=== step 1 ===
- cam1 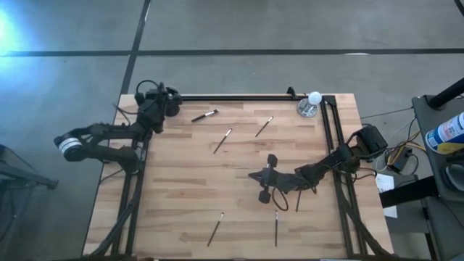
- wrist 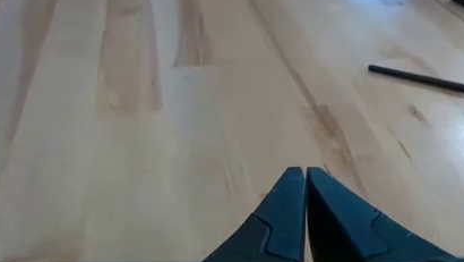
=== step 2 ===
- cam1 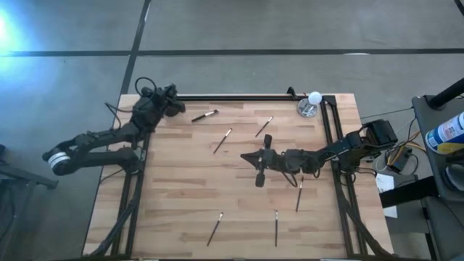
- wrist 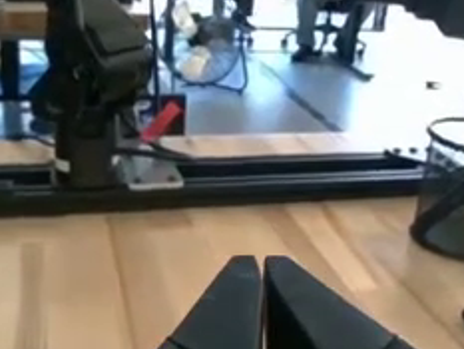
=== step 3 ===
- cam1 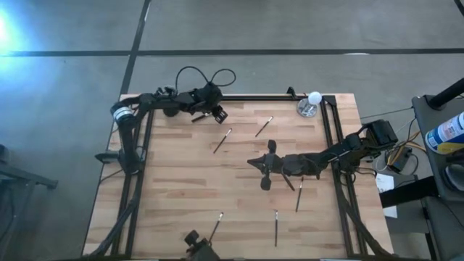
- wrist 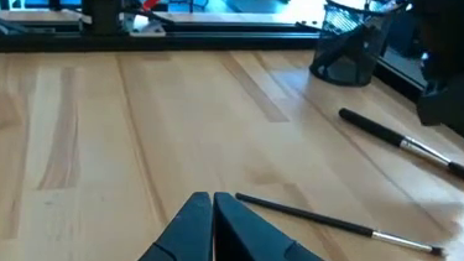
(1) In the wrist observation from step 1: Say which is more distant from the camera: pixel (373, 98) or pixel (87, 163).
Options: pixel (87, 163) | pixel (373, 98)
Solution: pixel (373, 98)
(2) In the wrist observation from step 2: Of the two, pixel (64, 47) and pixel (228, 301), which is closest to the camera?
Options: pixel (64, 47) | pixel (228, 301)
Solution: pixel (228, 301)
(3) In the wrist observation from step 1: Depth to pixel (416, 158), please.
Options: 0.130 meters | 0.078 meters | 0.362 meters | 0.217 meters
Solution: 0.217 meters
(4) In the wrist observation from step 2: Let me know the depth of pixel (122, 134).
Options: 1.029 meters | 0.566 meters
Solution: 0.566 meters
